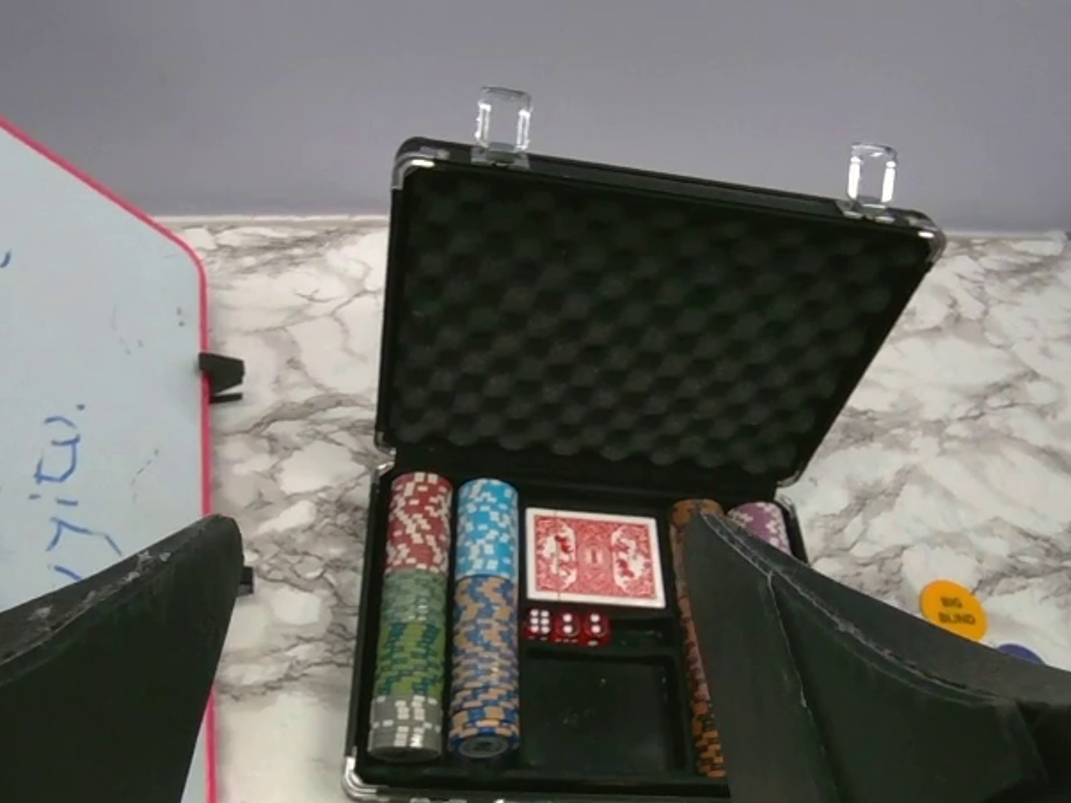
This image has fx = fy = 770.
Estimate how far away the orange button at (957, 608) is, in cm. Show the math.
Physical size ≈ 5.0 cm
Endpoints: (922, 591), (987, 624)
Size in pixels = √((987 - 922)² + (624 - 591)²) = 73 px
Depth = focal length × physical size / size in pixels = 770 × 5.0 / 73 = 52.7 cm
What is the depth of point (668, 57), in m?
0.612
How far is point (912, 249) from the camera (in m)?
0.416
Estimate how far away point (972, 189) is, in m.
0.796
